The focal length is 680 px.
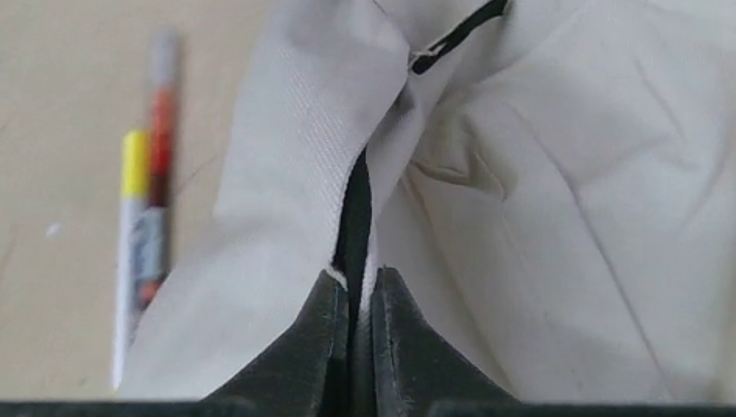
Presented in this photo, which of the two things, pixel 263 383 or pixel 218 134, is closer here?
pixel 263 383

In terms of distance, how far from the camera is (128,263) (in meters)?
0.307

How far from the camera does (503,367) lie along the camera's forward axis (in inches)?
8.62

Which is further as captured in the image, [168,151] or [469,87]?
[168,151]

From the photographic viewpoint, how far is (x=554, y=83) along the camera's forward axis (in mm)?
224

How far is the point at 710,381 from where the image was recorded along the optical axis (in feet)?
0.683

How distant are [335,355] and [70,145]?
278 mm

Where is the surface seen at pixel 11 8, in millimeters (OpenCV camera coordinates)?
(-182, -102, 344)

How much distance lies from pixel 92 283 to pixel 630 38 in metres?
0.256

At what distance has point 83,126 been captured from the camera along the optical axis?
0.328m

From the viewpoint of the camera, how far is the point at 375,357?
0.097 m

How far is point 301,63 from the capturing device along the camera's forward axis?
180 mm

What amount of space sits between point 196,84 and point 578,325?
200 mm

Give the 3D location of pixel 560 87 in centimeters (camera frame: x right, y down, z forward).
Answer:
(6.4, -4.0, 22.3)

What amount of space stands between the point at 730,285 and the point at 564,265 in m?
0.050

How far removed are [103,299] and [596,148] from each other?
231 mm

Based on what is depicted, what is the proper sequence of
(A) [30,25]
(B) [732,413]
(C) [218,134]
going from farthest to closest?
(A) [30,25] > (C) [218,134] > (B) [732,413]

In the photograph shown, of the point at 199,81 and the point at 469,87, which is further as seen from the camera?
the point at 199,81

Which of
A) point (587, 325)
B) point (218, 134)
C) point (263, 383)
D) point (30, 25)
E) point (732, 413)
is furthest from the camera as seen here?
point (30, 25)

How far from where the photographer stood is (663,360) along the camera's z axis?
0.697 feet

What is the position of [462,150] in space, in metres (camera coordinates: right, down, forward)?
(0.032, -0.020, 0.228)

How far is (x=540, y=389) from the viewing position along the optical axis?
0.712ft

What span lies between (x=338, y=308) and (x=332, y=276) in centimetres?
1.9
